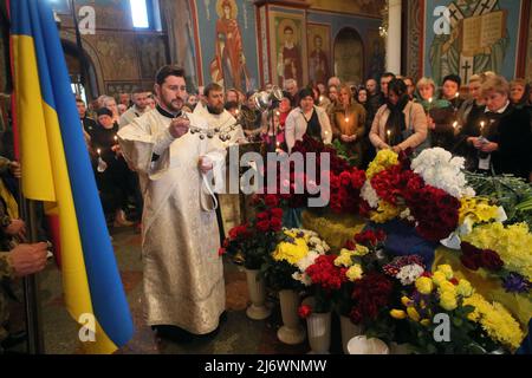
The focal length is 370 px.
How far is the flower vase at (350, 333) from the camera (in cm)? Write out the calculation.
Endpoints: (343, 316), (346, 353)
Physical size ~ 22.4 cm
Apparent size = sqrt((346 - 343)**2 + (353 - 316)**2) = 37 px
Depth = focal length * physical size / apparent size = 370 * 22.4 / 37 = 224.0 cm
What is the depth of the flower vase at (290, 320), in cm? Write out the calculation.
Endpoints: (291, 289), (290, 345)
Physical size ~ 38.4 cm
Apparent size = sqrt((291 - 290)**2 + (345 - 289)**2) = 56 px
Depth = focal length * physical size / apparent size = 370 * 38.4 / 56 = 253.7 cm
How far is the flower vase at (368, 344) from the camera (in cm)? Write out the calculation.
Endpoints: (346, 345), (388, 346)
Physical size ~ 20.4 cm
Apparent size = sqrt((388 - 346)**2 + (346 - 345)**2) = 42 px
Depth = focal length * physical size / apparent size = 370 * 20.4 / 42 = 179.7 cm
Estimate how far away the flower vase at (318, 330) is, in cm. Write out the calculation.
Endpoints: (318, 313), (318, 353)
Physical size ~ 25.1 cm
Apparent size = 353 - 313 = 40 px
Depth = focal length * physical size / apparent size = 370 * 25.1 / 40 = 232.2 cm
